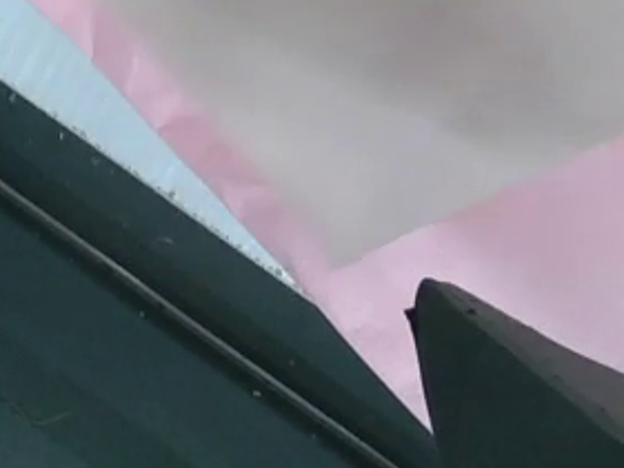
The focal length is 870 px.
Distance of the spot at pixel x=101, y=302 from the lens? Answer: 0.301 m
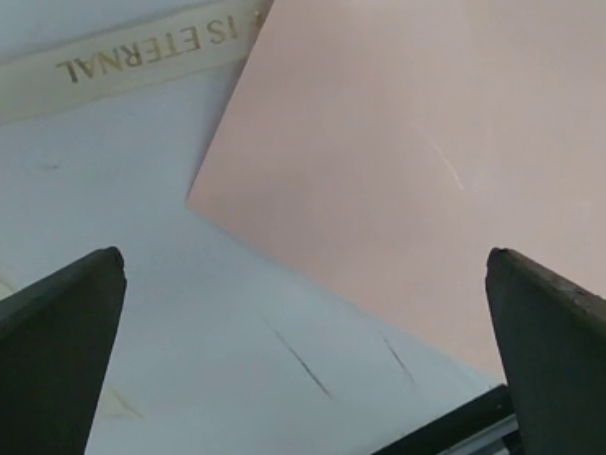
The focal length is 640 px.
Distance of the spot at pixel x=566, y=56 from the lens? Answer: 0.252 m
